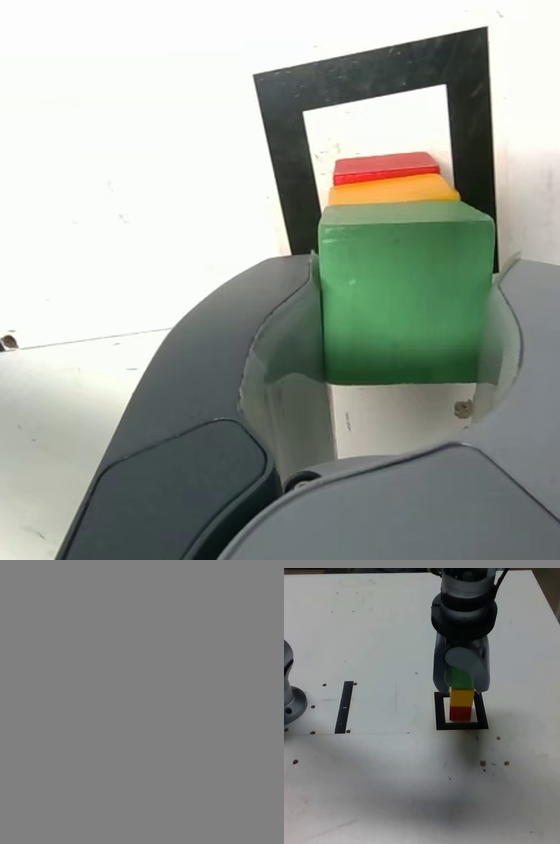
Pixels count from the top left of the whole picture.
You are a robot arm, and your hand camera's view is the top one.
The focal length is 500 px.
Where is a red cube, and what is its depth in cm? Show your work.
Location: (384, 166)
Endpoints: (333, 173), (434, 160)
Size in the image = √((434 − 333)² + (173 − 160)²) = 102 px
Actual size ≈ 4.2 cm
Distance from the camera = focal length × actual size / size in the image = 500 × 4.2 / 102 = 20.6 cm
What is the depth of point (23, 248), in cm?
24.9
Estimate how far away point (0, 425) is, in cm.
29.6
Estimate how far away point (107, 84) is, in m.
0.215
